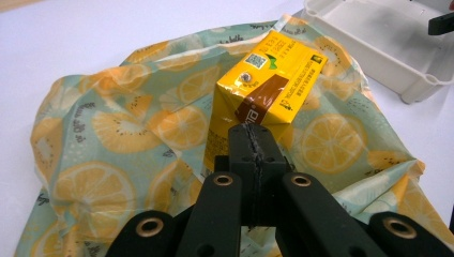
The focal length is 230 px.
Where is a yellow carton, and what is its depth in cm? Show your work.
Pixel: (262, 89)
Edge pixels: (218, 83), (288, 125)
Span in the image = sqrt((288 - 218)^2 + (125 - 83)^2) = 82 px
True span ≈ 3.8 cm
Depth = focal length * true span / span in the image = 230 * 3.8 / 82 = 10.7 cm
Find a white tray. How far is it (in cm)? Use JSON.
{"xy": [373, 36], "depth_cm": 36.7}
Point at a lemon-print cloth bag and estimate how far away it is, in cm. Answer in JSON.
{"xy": [119, 138], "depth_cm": 13.8}
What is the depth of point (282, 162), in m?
0.077
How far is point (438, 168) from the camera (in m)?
0.240
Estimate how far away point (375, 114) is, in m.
0.165
